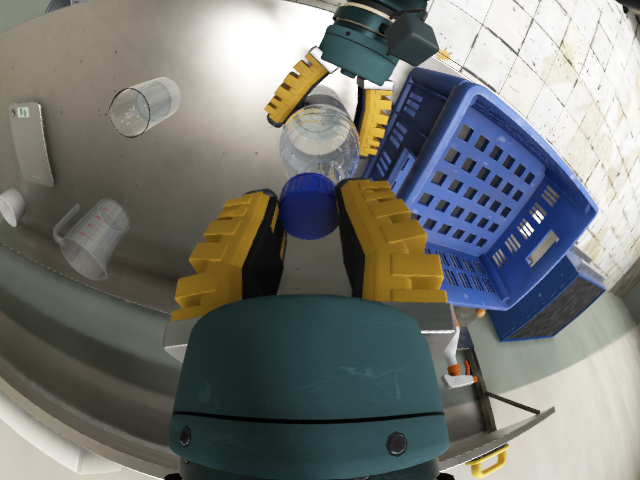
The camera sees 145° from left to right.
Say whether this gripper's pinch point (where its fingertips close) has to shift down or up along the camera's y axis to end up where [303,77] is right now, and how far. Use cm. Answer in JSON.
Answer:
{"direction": "up", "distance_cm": 12.9}

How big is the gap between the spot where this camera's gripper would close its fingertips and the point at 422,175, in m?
0.16

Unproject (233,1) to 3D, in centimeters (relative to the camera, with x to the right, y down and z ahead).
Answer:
(-11.7, -32.3, 21.8)

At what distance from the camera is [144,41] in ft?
0.76

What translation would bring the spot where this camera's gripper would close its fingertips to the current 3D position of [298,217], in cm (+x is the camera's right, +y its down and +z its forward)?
(-0.5, -0.4, 0.4)

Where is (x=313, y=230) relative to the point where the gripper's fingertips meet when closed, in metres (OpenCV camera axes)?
(0.002, 0.003, 0.010)

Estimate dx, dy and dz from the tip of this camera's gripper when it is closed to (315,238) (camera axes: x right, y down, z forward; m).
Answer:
(0.003, 0.007, 0.013)

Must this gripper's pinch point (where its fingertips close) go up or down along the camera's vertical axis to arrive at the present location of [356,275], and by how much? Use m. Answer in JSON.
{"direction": "down", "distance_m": 0.018}

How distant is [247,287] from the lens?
0.07 m

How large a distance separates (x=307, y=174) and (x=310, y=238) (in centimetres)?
3.3

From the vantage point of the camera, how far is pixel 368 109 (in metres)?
0.20

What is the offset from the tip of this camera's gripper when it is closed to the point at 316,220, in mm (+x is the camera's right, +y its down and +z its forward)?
(3, -2, 5)

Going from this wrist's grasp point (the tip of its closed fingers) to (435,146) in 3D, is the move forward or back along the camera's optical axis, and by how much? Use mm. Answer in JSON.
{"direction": "forward", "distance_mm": 94}

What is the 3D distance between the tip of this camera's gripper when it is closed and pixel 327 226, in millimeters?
12

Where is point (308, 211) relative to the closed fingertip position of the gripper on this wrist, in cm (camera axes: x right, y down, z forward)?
(0.0, -0.6, 0.2)

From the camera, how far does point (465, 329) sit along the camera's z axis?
81.9cm

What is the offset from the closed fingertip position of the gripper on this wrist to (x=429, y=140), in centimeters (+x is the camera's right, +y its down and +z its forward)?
(11.5, -9.2, 10.5)

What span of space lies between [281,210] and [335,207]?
2.6 cm

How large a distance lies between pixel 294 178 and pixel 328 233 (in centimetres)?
3.3

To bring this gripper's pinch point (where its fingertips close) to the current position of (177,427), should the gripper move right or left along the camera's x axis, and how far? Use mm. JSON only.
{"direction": "left", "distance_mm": 22}
